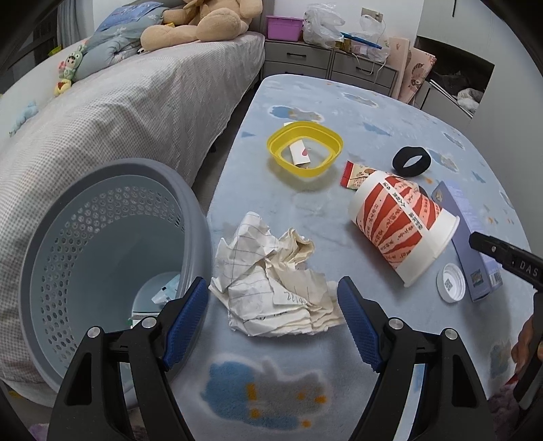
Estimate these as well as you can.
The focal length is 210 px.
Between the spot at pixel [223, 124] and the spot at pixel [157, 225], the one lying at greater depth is the spot at pixel [223, 124].
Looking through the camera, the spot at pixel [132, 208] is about 24 cm away.
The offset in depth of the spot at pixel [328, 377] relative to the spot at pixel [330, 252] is -5 cm.
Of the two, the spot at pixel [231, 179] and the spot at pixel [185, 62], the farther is the spot at pixel [185, 62].
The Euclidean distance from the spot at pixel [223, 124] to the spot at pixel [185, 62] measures 37 cm.
